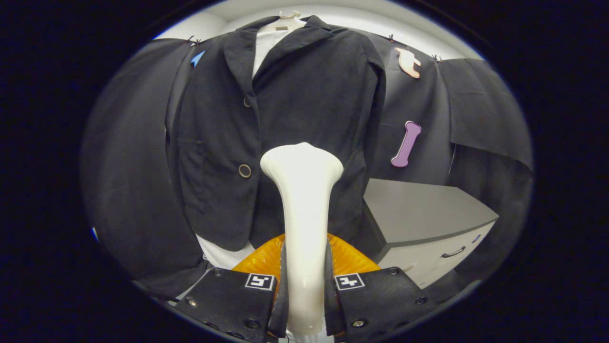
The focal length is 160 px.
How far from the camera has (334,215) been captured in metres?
0.231

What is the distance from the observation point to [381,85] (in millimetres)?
197

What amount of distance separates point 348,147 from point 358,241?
7.26 inches

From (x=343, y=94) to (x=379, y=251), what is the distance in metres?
0.257

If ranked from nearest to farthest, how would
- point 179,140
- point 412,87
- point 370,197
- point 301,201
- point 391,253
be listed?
point 301,201 → point 391,253 → point 179,140 → point 370,197 → point 412,87

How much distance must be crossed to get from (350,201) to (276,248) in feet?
0.512

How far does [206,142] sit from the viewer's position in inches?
8.04

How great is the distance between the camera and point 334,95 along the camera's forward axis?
0.620ft

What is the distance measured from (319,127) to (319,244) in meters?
0.165

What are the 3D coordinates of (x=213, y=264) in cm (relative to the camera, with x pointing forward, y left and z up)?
(28.9, 24.7, -26.0)

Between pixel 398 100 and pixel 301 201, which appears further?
pixel 398 100

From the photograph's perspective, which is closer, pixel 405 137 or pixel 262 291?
pixel 262 291

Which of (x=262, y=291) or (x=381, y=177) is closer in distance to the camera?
(x=262, y=291)

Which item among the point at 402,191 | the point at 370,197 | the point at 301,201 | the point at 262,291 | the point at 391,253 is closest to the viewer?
the point at 262,291

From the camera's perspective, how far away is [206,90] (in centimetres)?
17.4

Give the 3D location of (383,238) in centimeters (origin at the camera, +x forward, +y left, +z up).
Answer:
(17.6, -10.1, -9.4)

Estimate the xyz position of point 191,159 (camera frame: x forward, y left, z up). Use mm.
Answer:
(213, 203, 36)

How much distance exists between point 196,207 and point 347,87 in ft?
1.120

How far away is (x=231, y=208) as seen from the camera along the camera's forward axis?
0.218 metres

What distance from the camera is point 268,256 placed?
0.316 feet

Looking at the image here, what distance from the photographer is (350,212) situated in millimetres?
239

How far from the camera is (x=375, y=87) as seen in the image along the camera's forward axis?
193 mm

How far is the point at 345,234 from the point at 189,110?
14.49 inches
